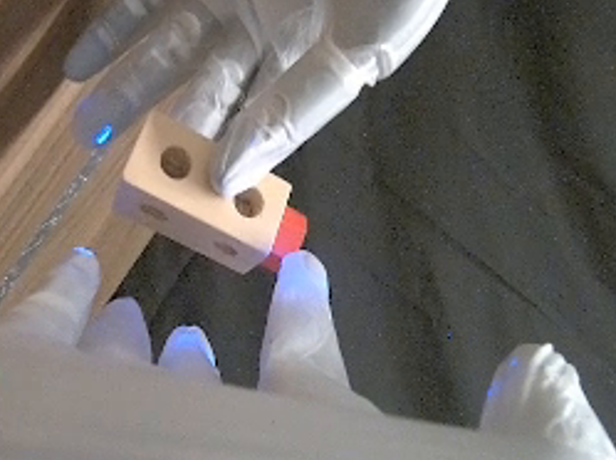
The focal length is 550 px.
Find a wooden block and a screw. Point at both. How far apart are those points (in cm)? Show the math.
Wooden block: at (204, 189), depth ≈ 20.3 cm
Screw: at (288, 226), depth ≈ 22.2 cm
Offset in the image plane ≈ 3.4 cm
Depth offset = 22.2 − 20.3 = 1.9 cm
Total distance = √(offset in the image plane² + depth offset²) = √(3.4² + 1.9²) = 3.9 cm
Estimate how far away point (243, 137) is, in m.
0.194
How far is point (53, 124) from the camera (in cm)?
31.8
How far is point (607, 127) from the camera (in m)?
0.711
